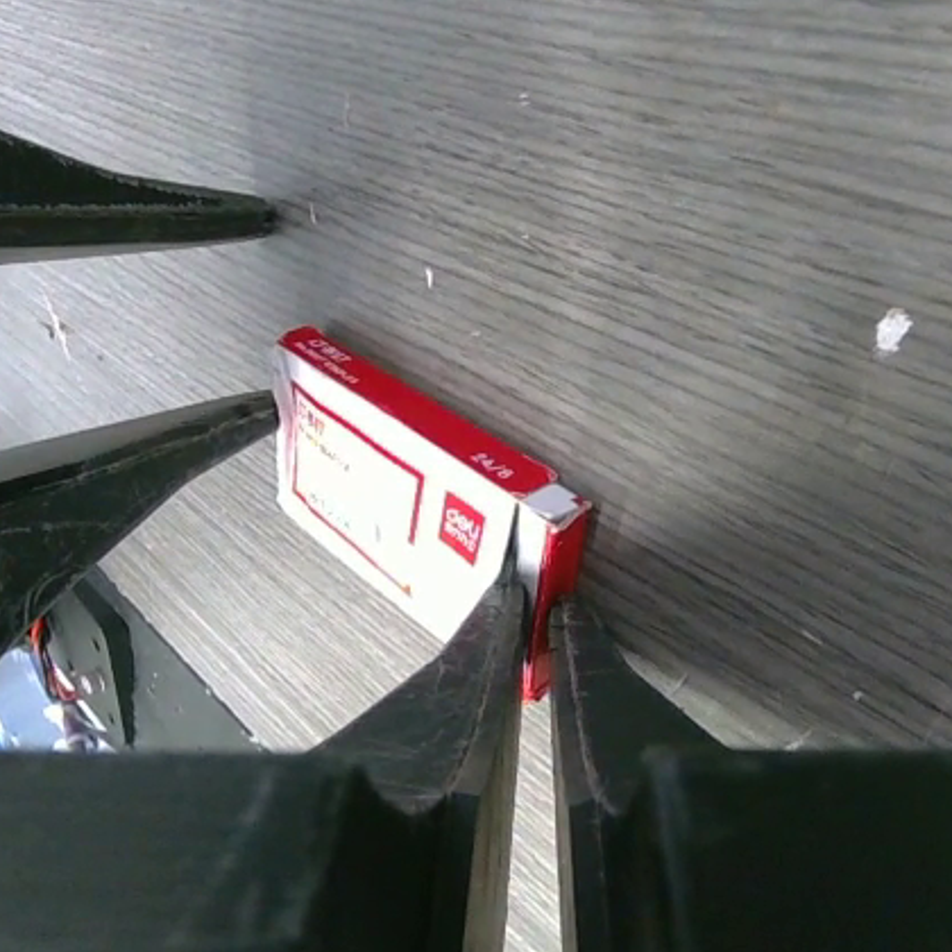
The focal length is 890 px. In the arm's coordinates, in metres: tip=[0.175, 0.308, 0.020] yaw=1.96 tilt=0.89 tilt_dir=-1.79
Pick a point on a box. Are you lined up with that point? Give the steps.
Box: pixel (406, 490)
Spot straight below the gripper: (533, 607)
Offset right in the image ≈ -0.025 m
Offset up in the image ≈ 0.015 m
Image right, in the arm's axes = (cos(yaw), sin(yaw)) = (cos(1.96), sin(1.96)) = (-0.379, 0.925)
Image up, in the arm's axes = (-sin(yaw), cos(yaw)) = (-0.925, -0.379)
Move = offset right × image right + offset up × image up = -0.025 × (-0.379, 0.925) + 0.015 × (-0.925, -0.379) = (-0.004, -0.029) m
New position = tip + move = (0.175, 0.308) + (-0.004, -0.029) = (0.171, 0.279) m
Distance to move = √((-0.004)² + (-0.029)²) = 0.029 m
Lined up (within 0.02 m)? 0.029 ≥ 0.02, so no
